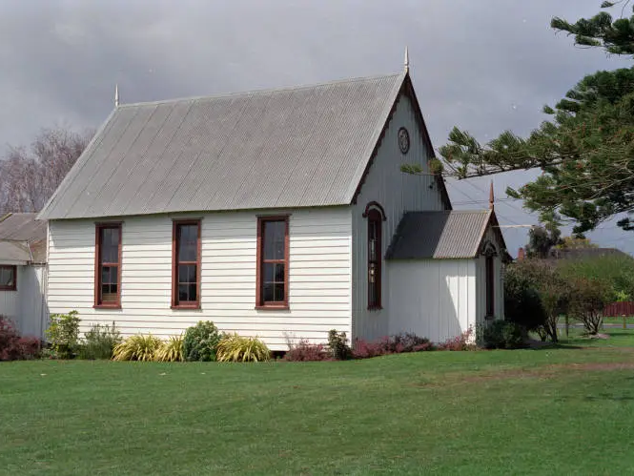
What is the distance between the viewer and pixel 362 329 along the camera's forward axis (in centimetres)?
2170

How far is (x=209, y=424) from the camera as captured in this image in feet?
36.8

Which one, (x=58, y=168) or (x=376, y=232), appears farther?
(x=58, y=168)

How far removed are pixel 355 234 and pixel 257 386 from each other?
733cm

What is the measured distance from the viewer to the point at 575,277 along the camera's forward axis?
33.2 m

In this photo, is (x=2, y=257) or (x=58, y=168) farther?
(x=58, y=168)

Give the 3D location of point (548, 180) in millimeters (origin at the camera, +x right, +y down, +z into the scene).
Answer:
(3690, -911, 13034)

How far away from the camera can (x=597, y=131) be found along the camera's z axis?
12.6 m

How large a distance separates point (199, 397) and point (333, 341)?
7.45 metres

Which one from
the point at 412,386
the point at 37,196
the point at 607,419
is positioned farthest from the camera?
the point at 37,196

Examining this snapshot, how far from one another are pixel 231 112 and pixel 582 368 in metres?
13.9

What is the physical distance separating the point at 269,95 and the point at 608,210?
14.1 m

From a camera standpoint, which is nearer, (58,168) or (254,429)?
(254,429)

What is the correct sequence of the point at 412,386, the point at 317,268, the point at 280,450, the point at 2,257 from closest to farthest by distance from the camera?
the point at 280,450
the point at 412,386
the point at 317,268
the point at 2,257

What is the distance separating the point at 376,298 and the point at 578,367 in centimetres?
649

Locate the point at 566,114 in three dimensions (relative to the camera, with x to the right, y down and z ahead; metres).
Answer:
(4.31, -2.12, 14.12)

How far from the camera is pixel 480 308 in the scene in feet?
74.0

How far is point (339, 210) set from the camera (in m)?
21.4

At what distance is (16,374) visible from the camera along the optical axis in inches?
730

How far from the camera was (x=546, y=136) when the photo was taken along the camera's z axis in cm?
1315

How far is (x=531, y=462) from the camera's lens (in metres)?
8.87

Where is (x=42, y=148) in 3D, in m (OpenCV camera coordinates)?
(-17.13, -5.59, 50.69)

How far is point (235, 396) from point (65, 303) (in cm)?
1347
